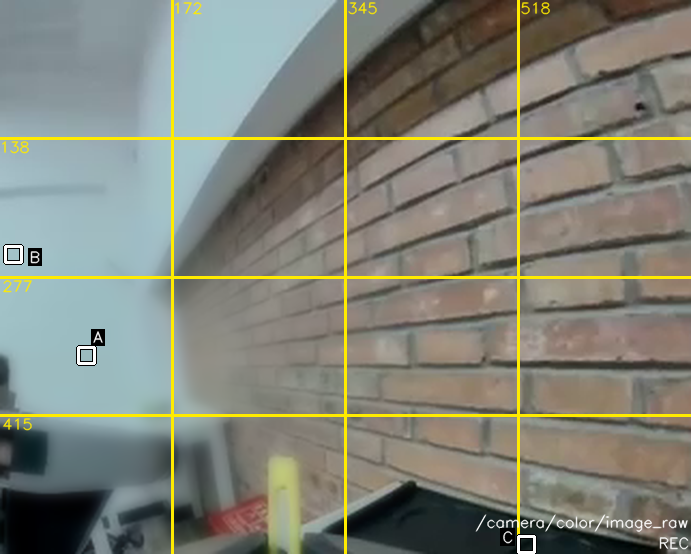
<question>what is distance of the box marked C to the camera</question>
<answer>17.5 cm.</answer>
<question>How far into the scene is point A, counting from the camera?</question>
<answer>139.2 cm.</answer>
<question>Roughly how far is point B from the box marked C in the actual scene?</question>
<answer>231.1 cm.</answer>
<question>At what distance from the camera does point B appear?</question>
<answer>130.4 cm.</answer>
